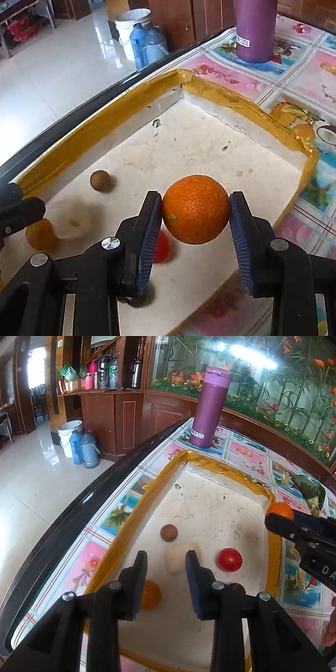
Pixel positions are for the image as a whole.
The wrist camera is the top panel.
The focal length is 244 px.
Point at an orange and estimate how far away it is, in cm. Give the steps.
Pixel: (195, 209)
Endpoints: (163, 213), (229, 206)
Size in pixels = sqrt((229 - 163)^2 + (213 - 206)^2) = 66 px
True size ≈ 3.0 cm
Distance from the camera = focal length * true size / size in pixels = 244 * 3.0 / 66 = 11.1 cm
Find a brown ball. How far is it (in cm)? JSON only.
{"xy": [100, 179], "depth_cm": 21.5}
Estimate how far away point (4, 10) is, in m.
2.14
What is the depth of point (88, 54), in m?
2.12
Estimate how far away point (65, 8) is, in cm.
297.9
